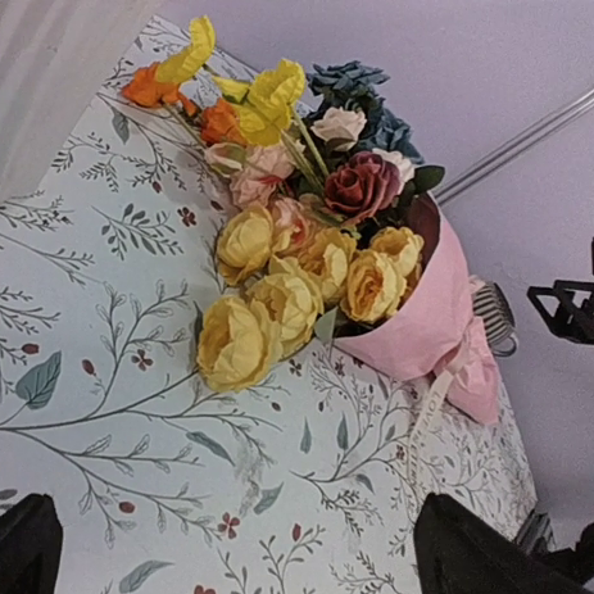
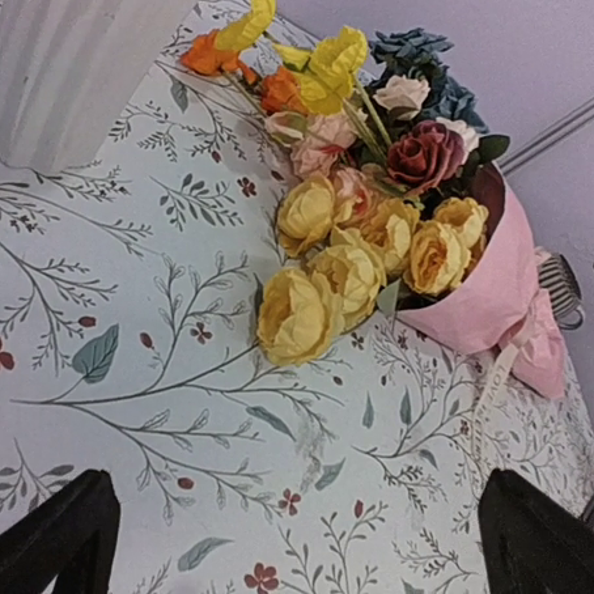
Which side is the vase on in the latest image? left
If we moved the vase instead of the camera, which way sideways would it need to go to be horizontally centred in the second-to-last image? right
